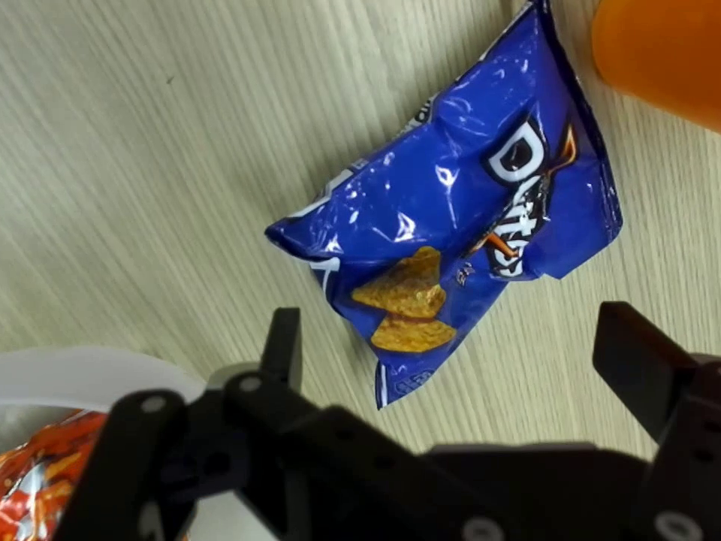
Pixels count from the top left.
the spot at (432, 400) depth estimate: 0.307 m
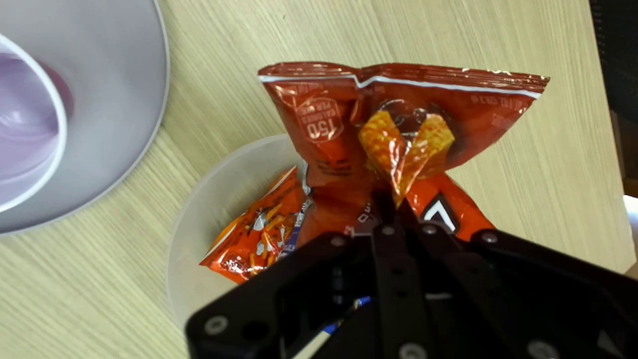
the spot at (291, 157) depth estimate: 0.350 m
